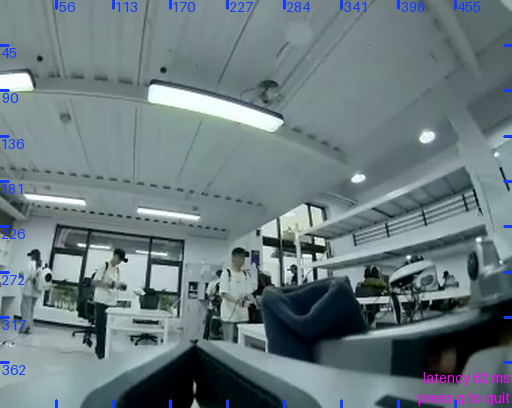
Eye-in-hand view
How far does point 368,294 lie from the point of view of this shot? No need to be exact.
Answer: It's 2.0 m away.
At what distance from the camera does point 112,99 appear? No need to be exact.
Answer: It's 1.5 m away.
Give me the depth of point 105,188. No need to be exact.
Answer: 2.9 m or so.
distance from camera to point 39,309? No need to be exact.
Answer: Approximately 2.5 m.
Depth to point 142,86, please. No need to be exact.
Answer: Around 1.7 m.
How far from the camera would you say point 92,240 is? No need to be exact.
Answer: The camera is 3.7 m from point 92,240.
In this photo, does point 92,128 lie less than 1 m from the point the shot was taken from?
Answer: no
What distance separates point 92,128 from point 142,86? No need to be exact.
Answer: roughly 0.9 m
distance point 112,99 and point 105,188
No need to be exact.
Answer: Somewhere around 2.0 m.
